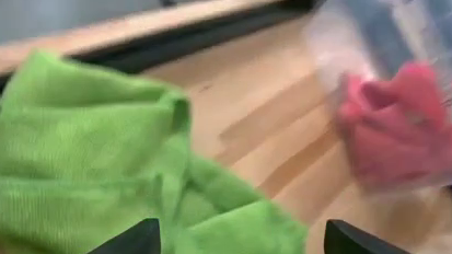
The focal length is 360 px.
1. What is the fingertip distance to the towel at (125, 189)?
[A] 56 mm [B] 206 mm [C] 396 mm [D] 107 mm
[D]
